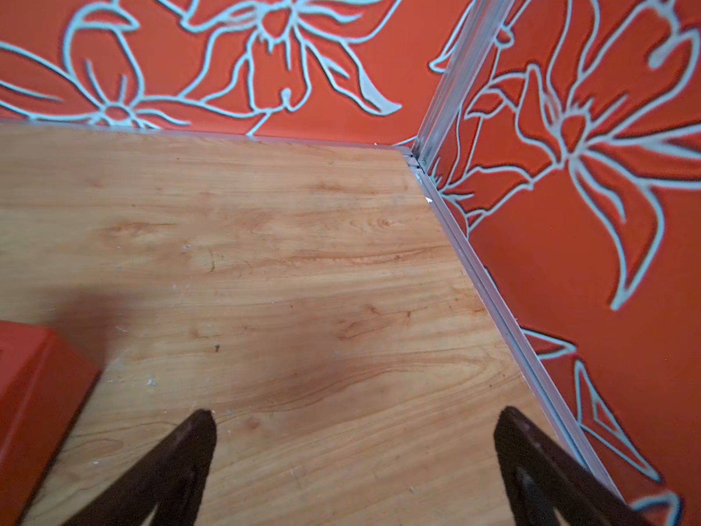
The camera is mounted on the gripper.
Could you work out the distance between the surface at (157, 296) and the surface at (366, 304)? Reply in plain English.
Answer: A straight line from the surface at (157, 296) to the surface at (366, 304) would be 0.190 metres long.
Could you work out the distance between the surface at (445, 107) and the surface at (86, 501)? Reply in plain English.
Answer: A straight line from the surface at (445, 107) to the surface at (86, 501) would be 0.588 metres long.
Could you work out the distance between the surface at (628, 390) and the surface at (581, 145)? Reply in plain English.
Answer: A straight line from the surface at (628, 390) to the surface at (581, 145) would be 0.241 metres long.
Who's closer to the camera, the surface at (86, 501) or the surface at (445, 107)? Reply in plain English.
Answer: In this photo, of the surface at (86, 501) and the surface at (445, 107), the one closer to the camera is the surface at (86, 501).
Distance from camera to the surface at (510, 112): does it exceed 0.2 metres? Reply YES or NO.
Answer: YES
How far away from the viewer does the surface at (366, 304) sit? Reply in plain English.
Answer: The estimated depth of the surface at (366, 304) from the camera is 0.305 metres.
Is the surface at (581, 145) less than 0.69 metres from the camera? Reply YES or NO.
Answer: YES
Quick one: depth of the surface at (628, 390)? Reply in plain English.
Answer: The camera depth at the surface at (628, 390) is 0.287 metres.
